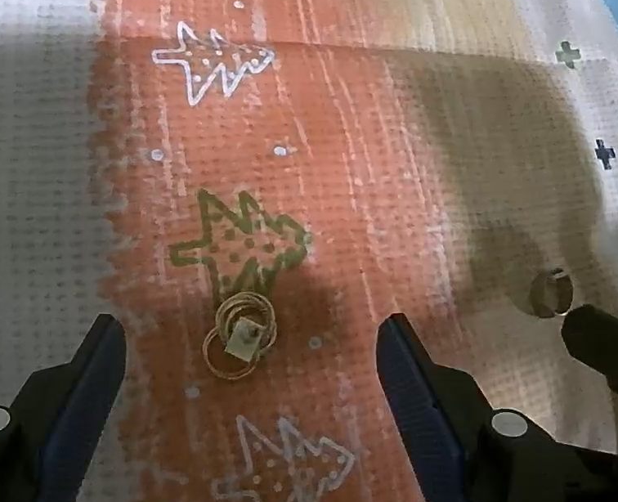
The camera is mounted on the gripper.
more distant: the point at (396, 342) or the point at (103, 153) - The point at (103, 153).
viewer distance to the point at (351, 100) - 179 millimetres.
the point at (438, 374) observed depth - 96 millimetres.
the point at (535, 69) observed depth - 221 millimetres.
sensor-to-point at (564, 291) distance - 191 millimetres.
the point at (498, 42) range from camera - 217 millimetres.
